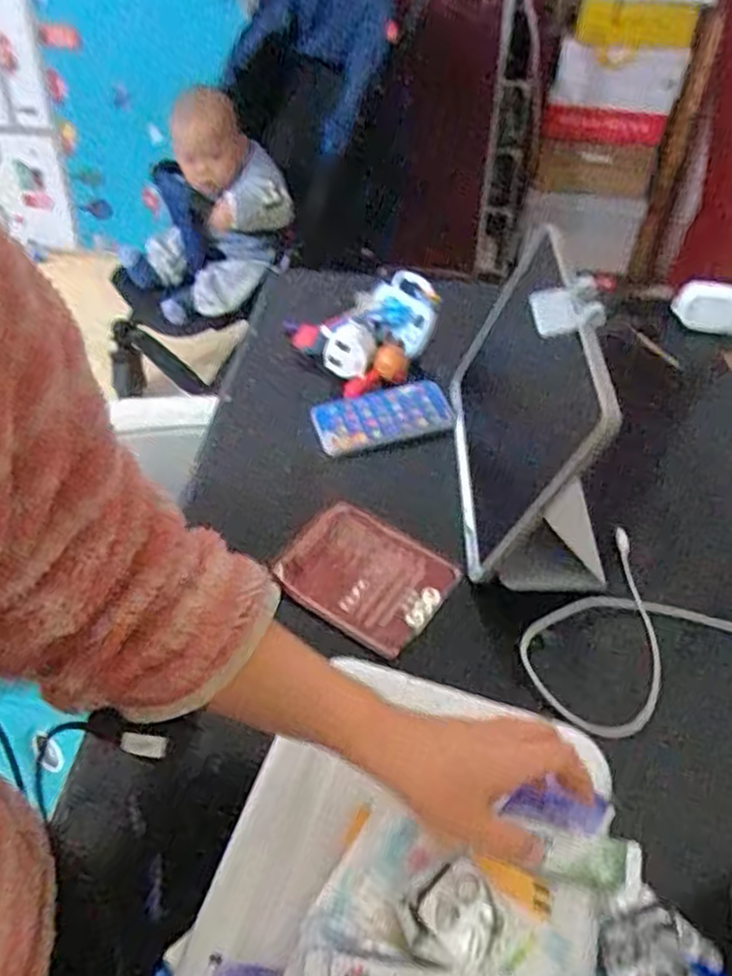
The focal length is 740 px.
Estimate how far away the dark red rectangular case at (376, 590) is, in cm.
71.0
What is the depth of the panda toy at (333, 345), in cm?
89.6
